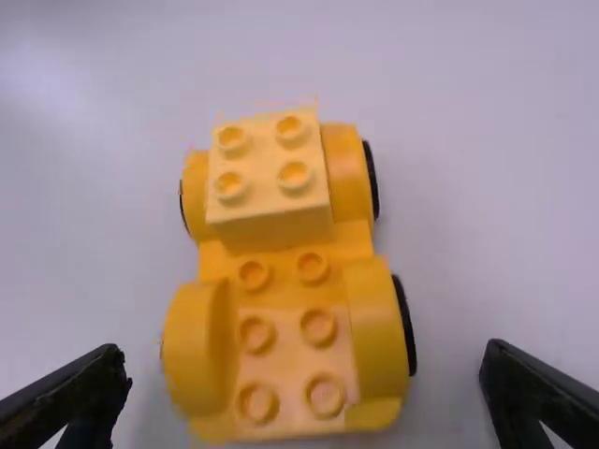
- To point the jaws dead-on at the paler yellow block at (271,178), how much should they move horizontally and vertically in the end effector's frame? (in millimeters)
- It's 8 mm to the left and 44 mm up.
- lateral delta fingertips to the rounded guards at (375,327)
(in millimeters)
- From here, 15 mm to the right.
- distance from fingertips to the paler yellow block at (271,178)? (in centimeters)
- Looks like 5 cm.
